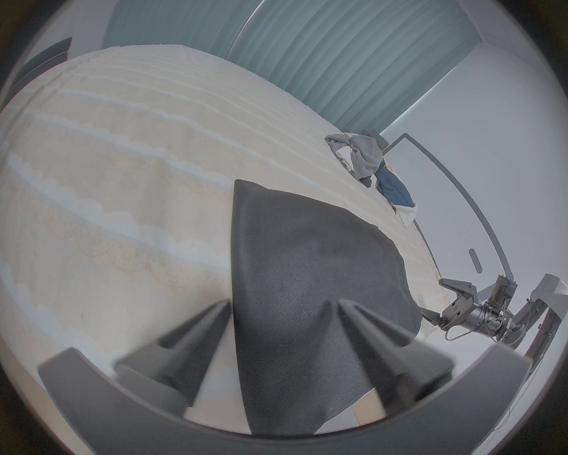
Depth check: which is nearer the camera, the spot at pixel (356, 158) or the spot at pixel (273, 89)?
the spot at pixel (356, 158)
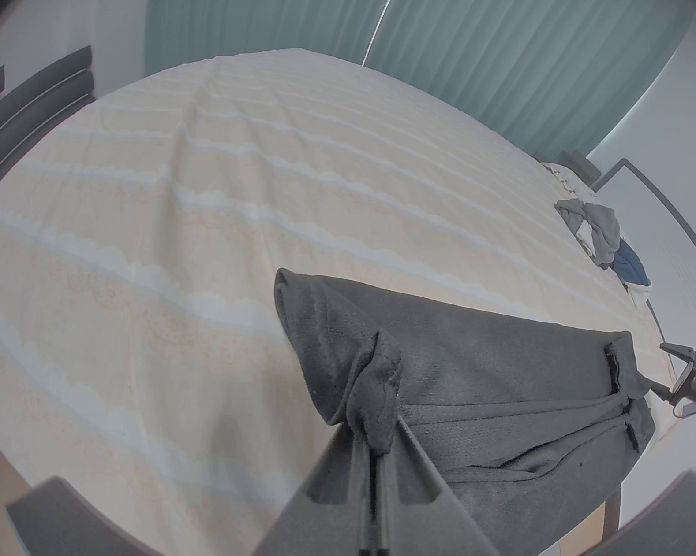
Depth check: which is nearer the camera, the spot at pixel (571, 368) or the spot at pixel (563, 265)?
the spot at pixel (571, 368)
